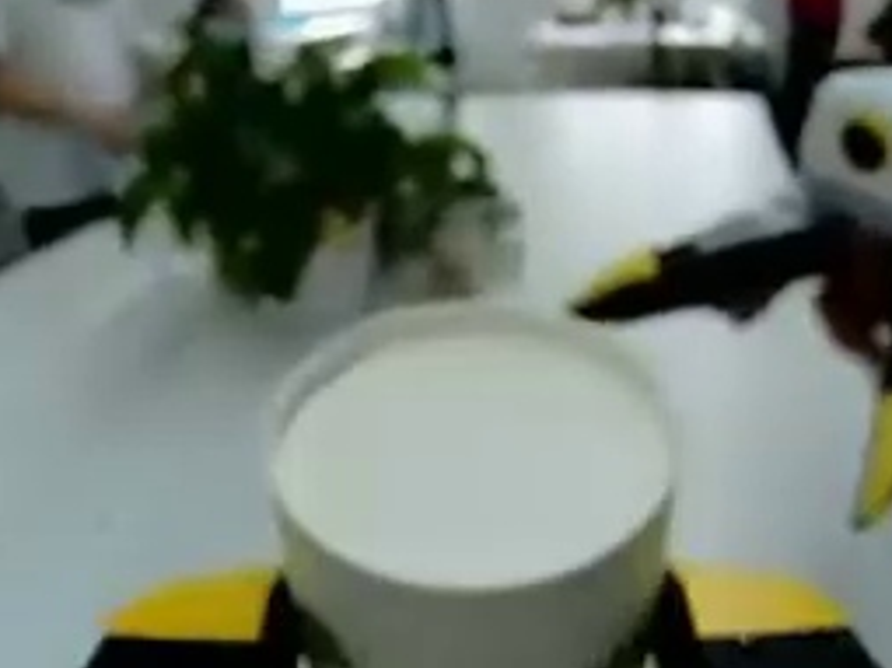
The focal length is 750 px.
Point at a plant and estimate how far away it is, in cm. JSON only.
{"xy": [260, 162], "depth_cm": 65.9}
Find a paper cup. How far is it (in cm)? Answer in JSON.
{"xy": [470, 452], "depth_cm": 9.0}
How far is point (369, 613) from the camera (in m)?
0.080
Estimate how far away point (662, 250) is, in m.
0.331
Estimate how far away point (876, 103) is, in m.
0.257
